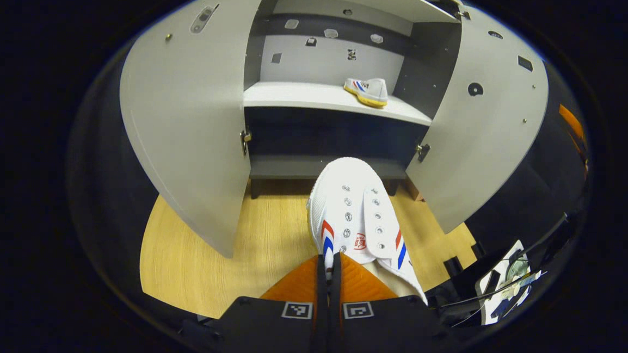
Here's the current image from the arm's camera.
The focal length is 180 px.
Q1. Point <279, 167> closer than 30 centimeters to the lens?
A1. nope

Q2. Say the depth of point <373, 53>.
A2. It's roughly 42.9 centimeters from the lens.

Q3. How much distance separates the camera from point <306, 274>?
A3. That's 9.9 centimeters.

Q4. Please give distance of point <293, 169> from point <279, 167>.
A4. I'd say 3.3 centimeters.

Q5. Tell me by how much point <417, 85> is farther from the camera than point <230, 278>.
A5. I'd say 13.1 centimeters.

